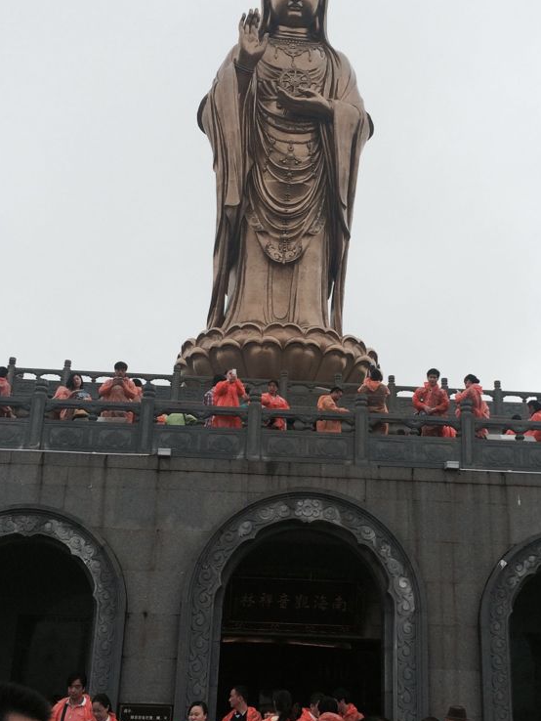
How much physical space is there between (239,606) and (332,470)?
110 inches

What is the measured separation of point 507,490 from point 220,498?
11.5 ft

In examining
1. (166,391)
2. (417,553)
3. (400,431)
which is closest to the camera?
(417,553)

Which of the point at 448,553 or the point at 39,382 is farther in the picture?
the point at 39,382

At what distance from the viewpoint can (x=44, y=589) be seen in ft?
43.5

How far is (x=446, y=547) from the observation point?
1160 centimetres

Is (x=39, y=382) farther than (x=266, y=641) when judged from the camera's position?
Yes

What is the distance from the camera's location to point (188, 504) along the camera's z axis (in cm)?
1177

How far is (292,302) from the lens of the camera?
1705 centimetres

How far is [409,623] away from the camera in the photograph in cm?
1119

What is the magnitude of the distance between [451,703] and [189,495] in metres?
3.84

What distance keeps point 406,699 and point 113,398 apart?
5531 millimetres

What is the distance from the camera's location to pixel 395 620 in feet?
36.7

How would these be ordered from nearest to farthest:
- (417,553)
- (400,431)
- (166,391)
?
(417,553)
(400,431)
(166,391)

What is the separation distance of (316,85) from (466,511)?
31.3ft

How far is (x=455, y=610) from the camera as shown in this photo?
11.3 metres

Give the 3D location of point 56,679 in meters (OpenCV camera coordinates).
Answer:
(-2.88, 4.28, 13.19)

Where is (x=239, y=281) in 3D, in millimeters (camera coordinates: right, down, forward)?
(-544, -1394, 17493)

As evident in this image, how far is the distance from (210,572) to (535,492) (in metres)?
4.07

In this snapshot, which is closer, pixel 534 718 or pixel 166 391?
pixel 534 718

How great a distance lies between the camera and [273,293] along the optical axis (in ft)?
56.3

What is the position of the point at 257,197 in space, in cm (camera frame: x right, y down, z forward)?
(-24, -293, 1780)

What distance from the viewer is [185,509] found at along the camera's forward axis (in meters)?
11.7
